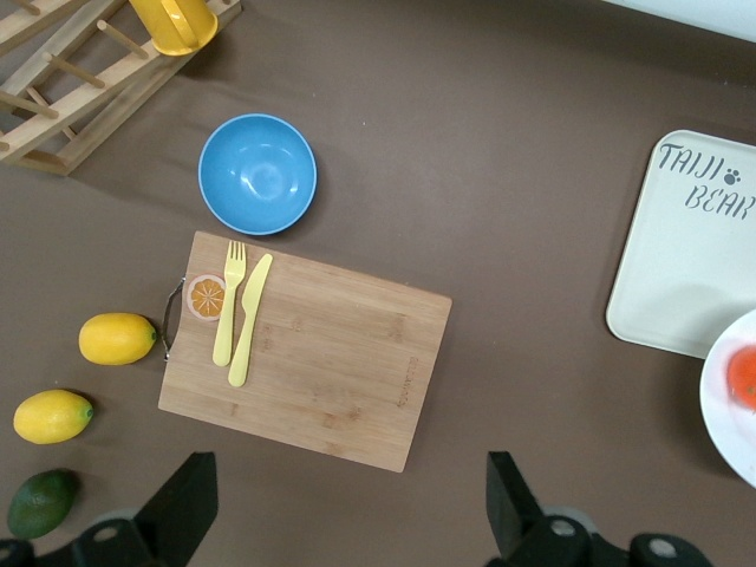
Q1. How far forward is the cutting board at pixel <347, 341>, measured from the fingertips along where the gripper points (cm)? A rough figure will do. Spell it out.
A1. Forty-one centimetres.

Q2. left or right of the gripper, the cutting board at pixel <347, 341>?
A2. Left.

